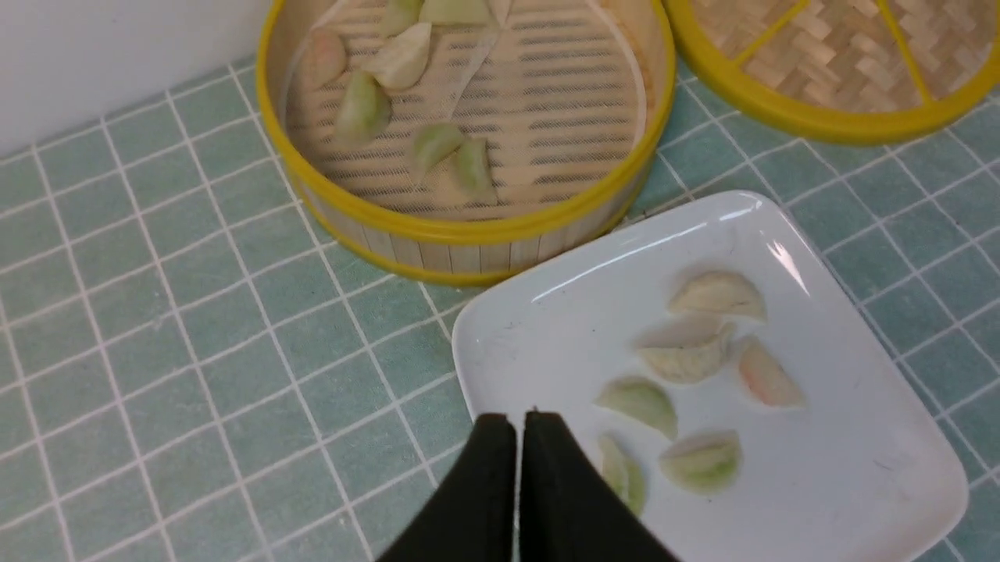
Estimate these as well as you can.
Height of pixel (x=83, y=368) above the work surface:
0 inches
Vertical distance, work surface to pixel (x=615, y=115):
1 inch
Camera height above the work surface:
16 inches
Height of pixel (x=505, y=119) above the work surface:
1 inch
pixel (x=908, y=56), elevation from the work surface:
1 inch
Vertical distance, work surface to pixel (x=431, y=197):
1 inch
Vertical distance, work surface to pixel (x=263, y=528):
0 inches
